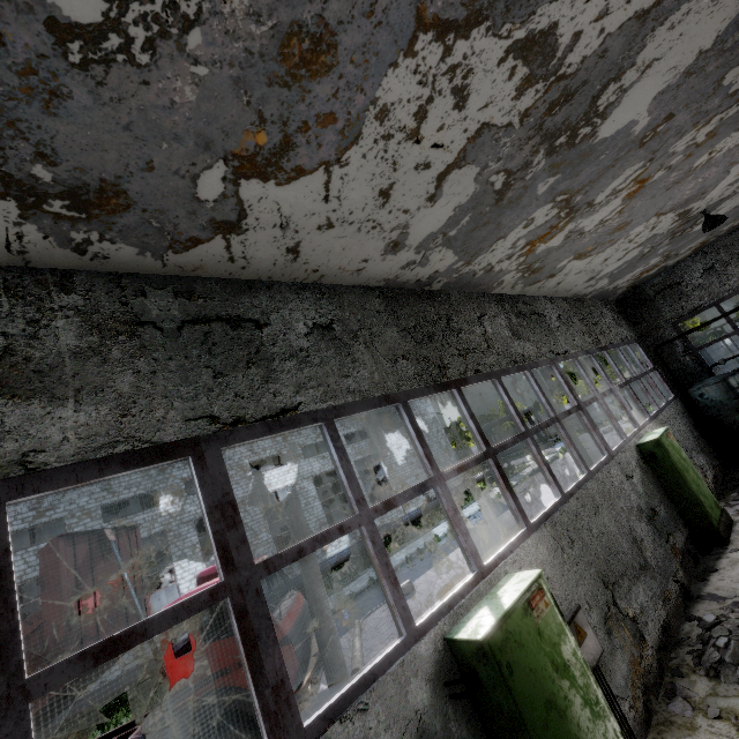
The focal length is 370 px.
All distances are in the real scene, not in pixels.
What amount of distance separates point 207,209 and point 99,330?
1440mm

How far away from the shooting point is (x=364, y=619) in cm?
1334

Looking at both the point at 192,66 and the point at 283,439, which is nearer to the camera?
the point at 192,66

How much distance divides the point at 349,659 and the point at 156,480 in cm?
1816

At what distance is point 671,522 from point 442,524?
19.4m

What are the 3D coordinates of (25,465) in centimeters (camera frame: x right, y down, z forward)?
(-238, 67, 256)

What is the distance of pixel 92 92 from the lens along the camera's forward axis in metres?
2.29

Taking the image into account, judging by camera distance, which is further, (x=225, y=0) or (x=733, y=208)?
(x=733, y=208)

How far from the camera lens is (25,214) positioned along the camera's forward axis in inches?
109

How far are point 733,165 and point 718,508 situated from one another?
7.58 m

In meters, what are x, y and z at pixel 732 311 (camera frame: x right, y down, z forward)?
(12.14, -1.95, 12.35)

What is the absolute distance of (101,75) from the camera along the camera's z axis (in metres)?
2.23

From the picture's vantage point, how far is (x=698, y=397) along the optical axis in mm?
12797

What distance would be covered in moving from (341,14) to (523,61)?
1.86 m

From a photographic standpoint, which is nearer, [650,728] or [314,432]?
[650,728]

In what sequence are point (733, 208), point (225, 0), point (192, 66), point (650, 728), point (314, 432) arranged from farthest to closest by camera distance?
point (314, 432) → point (733, 208) → point (650, 728) → point (192, 66) → point (225, 0)

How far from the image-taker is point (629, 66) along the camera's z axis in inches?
154

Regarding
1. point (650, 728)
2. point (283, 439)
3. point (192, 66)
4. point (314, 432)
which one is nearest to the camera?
point (192, 66)

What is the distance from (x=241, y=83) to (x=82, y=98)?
0.99m

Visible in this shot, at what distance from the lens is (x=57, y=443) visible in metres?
2.71

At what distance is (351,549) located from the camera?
949 inches

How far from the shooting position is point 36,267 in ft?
10.5

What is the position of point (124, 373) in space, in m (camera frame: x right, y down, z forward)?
(-2.13, 0.04, 3.20)
